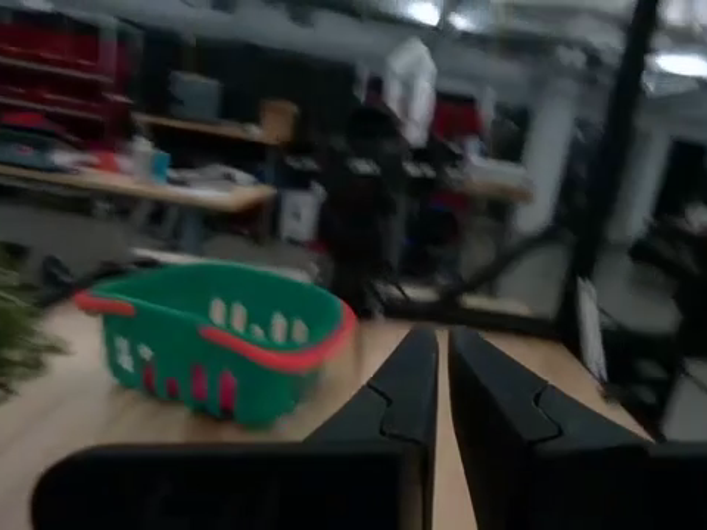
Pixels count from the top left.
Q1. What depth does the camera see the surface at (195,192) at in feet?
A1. 7.2

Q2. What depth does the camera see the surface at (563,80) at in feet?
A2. 14.5

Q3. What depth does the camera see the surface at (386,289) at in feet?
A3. 2.6

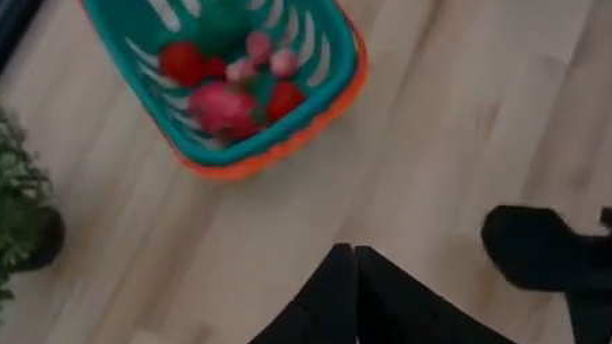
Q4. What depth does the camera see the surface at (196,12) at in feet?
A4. 1.5

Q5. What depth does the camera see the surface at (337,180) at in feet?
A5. 1.3

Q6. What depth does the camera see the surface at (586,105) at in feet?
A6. 1.3

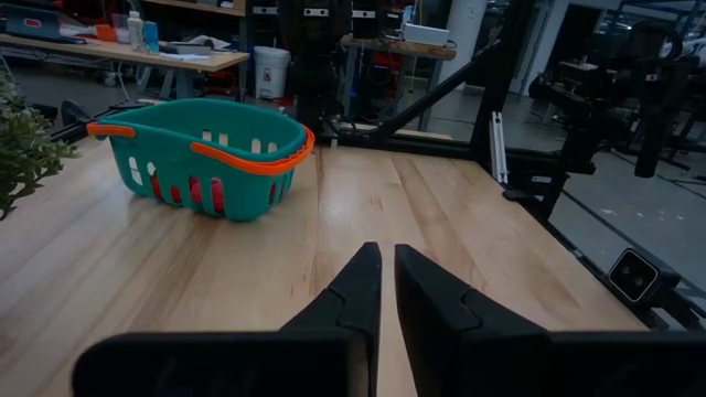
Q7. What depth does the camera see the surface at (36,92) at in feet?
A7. 10.4

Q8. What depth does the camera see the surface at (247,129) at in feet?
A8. 1.7

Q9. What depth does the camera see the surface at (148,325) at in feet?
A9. 0.9

